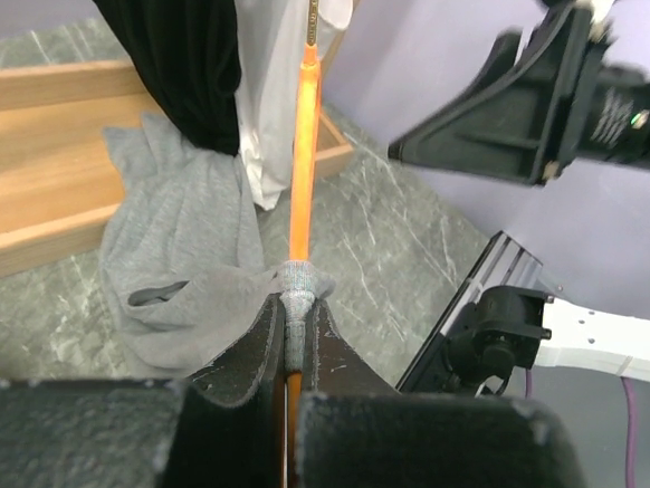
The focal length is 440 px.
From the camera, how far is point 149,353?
0.432 m

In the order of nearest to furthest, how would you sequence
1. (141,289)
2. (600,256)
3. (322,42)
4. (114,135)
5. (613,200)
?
(322,42) → (141,289) → (114,135) → (613,200) → (600,256)

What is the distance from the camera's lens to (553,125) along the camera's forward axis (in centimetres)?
25.6

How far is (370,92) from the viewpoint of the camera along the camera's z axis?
777mm

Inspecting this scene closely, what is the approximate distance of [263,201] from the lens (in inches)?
21.83

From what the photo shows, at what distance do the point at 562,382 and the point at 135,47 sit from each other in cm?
71.1

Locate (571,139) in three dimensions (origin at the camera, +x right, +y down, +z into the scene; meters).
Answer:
(0.143, -0.061, 0.255)

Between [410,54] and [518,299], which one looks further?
[410,54]

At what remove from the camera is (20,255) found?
421 millimetres

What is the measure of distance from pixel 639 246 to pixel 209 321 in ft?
2.085

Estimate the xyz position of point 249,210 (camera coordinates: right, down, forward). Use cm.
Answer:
(-8.8, -3.9, 50.8)

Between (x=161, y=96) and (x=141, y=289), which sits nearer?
(x=141, y=289)

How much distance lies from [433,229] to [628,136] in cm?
44.6

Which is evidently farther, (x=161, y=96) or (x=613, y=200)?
(x=613, y=200)

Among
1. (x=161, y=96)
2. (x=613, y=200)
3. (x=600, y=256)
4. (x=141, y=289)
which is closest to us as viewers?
(x=141, y=289)

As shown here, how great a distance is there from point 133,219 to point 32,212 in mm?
122

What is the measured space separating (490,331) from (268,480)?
44.2 centimetres

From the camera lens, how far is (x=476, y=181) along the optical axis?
0.753 meters

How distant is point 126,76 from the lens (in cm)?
59.6

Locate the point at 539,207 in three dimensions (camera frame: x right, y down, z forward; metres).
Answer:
(0.351, -0.060, 0.716)

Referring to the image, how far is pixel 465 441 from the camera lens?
0.102 feet

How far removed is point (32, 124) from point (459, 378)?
0.622 meters

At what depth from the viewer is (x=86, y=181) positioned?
1.703 feet
